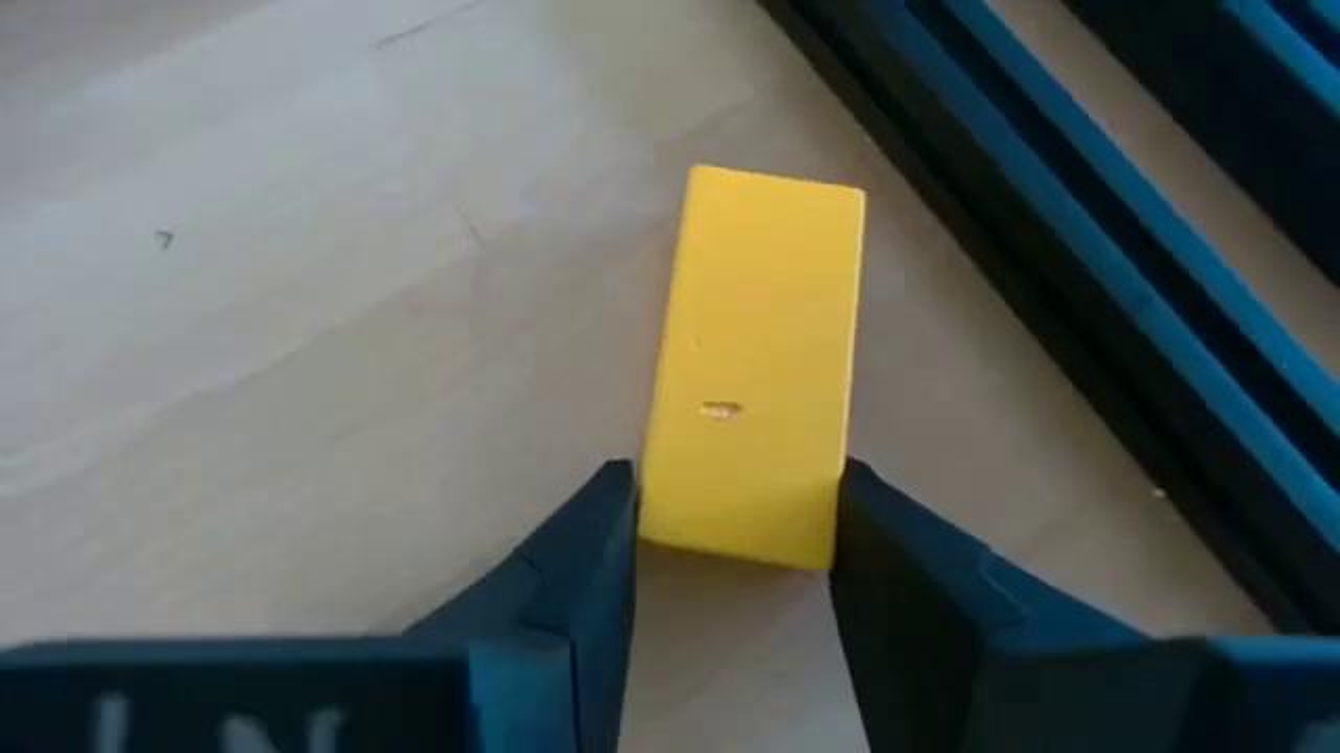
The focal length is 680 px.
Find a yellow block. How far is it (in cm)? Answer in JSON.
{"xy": [746, 431], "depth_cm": 9.8}
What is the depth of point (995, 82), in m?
0.12
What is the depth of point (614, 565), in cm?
7.5
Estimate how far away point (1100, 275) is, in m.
0.11
